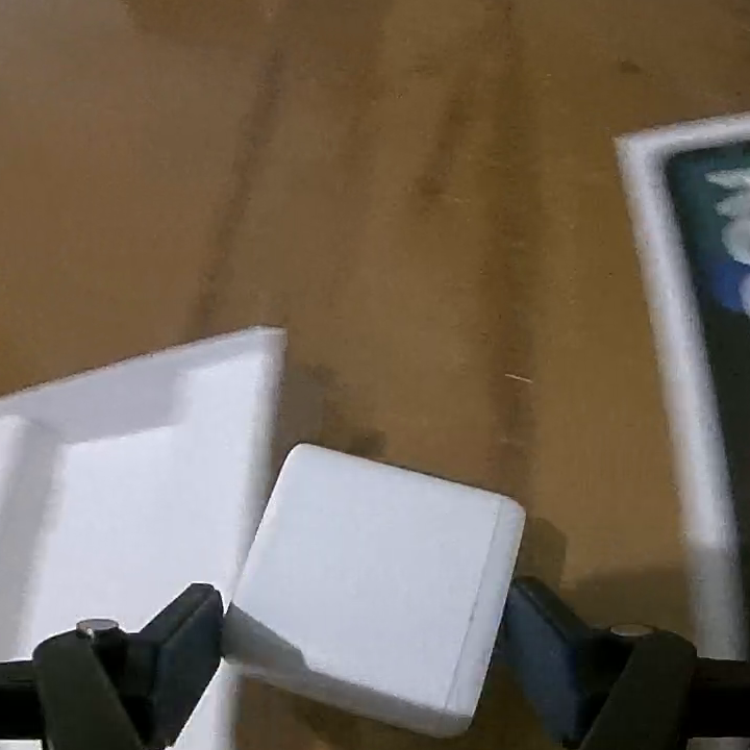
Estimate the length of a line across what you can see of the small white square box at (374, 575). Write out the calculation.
Physical size ≈ 4.6 cm
Edges: (339, 708), (404, 469)
Size in pixels = √((404 − 339)² + (708 − 469)²) = 248 px
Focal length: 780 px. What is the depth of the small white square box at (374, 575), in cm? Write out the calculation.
Depth = focal length × physical size ÷ size in pixels = 780 × 4.6 ÷ 248 = 14.5 cm
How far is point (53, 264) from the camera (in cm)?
39.6
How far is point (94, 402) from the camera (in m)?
0.280
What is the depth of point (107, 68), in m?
0.523
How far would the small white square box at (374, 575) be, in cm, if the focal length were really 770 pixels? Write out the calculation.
Depth = focal length × physical size ÷ size in pixels = 770 × 4.6 ÷ 248 = 14.3 cm
